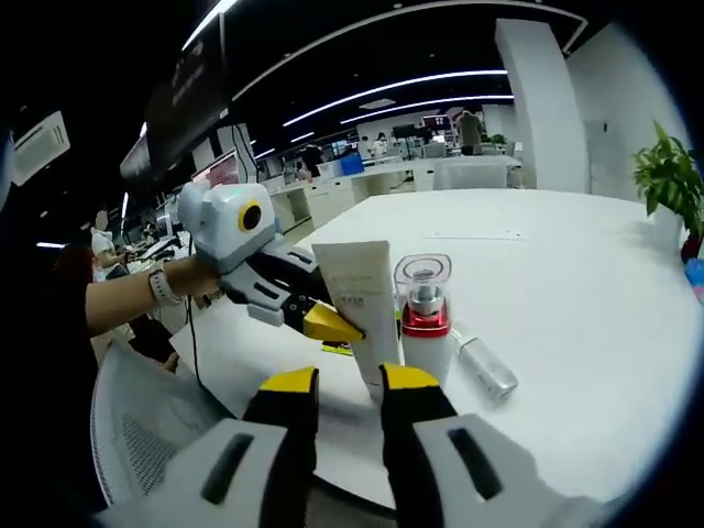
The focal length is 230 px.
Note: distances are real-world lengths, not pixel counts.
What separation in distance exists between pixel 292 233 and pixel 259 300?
12.081 feet

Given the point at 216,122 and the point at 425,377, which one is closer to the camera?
the point at 425,377

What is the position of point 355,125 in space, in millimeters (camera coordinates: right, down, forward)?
(157, -3373, 4983)

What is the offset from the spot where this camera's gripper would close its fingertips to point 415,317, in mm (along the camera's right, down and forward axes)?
(35, -17, 28)

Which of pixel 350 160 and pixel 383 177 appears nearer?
pixel 350 160

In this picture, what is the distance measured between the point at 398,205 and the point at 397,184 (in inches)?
148.66

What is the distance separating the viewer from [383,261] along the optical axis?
151mm

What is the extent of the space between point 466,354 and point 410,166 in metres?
2.513

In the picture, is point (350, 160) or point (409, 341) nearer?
point (409, 341)

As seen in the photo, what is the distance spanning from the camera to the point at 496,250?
437mm

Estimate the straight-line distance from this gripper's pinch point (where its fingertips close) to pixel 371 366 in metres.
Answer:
0.080

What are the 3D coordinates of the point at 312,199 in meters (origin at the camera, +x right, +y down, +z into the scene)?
(-0.507, -0.883, 3.112)

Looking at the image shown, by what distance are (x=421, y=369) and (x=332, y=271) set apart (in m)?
0.108

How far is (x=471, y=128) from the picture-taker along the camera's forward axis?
9.267ft

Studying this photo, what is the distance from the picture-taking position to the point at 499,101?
358.2 centimetres

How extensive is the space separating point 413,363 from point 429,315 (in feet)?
0.162

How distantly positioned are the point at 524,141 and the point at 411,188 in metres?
2.443

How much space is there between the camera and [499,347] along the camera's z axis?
0.235m

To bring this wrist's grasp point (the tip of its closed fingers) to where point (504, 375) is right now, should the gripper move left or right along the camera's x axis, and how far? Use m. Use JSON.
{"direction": "right", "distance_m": 0.143}

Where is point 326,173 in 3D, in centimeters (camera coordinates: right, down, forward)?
(-31.5, -121.5, 295.8)

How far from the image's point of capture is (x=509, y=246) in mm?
431

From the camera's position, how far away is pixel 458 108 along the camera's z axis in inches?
163.23

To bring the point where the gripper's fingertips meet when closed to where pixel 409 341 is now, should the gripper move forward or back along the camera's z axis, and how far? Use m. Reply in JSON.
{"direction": "forward", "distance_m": 0.032}

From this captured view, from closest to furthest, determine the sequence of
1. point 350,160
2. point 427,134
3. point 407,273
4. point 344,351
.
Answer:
point 407,273, point 344,351, point 350,160, point 427,134

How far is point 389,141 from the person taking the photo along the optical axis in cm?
472.3

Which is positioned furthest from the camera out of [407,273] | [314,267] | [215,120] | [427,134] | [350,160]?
[427,134]

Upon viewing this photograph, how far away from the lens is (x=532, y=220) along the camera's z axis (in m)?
0.515
